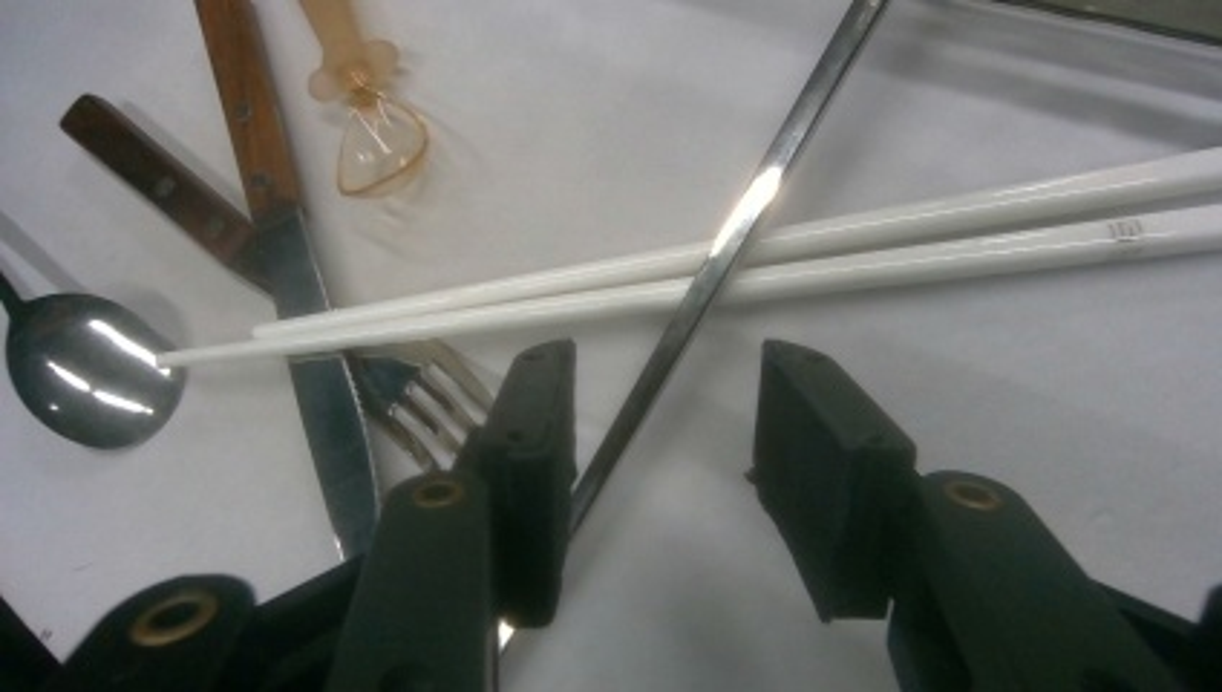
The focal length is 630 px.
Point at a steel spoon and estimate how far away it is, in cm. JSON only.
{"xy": [90, 379], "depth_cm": 16.6}
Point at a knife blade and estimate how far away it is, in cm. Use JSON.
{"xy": [327, 390], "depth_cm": 14.7}
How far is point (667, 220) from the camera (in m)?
0.147
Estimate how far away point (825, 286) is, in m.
0.132
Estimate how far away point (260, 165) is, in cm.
17.1
